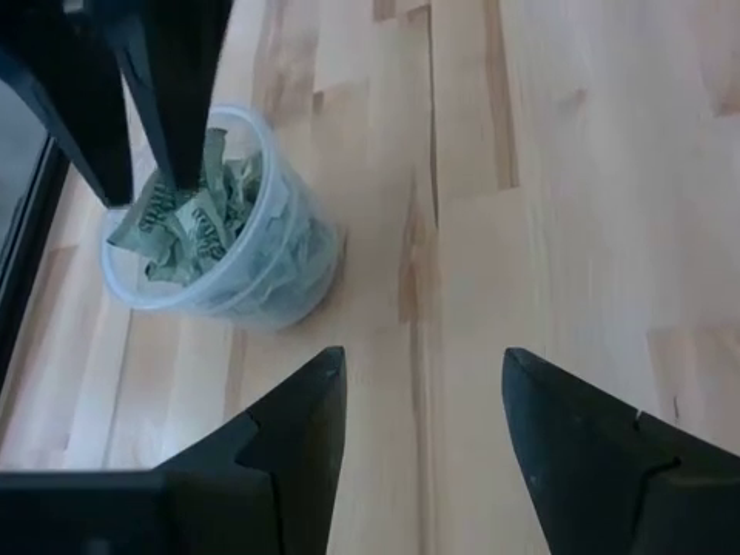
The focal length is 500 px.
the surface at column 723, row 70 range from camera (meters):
0.222
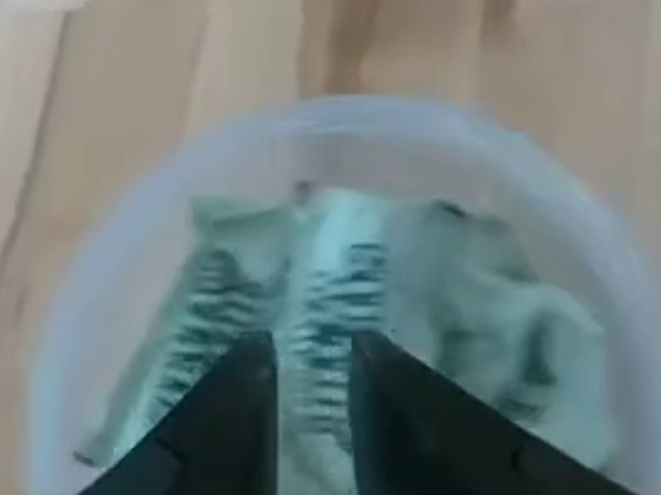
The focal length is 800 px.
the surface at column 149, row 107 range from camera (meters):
0.254
